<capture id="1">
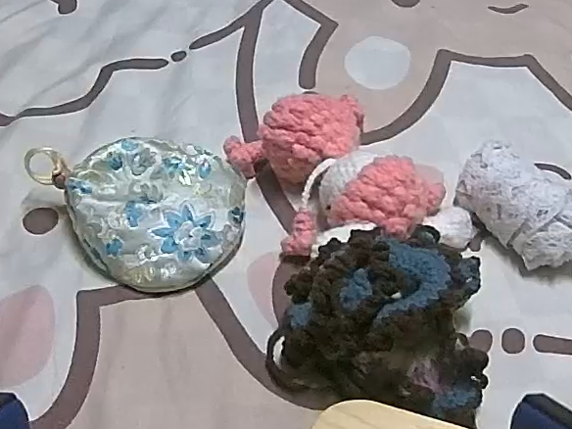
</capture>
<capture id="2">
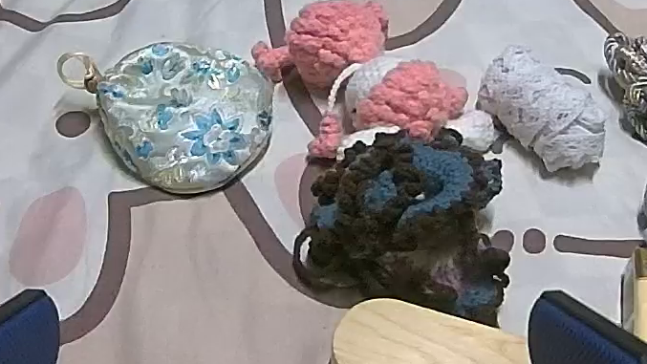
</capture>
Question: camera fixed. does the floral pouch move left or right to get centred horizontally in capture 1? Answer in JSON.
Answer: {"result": "right"}

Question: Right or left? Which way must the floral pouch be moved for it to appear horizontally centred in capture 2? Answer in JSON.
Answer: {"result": "right"}

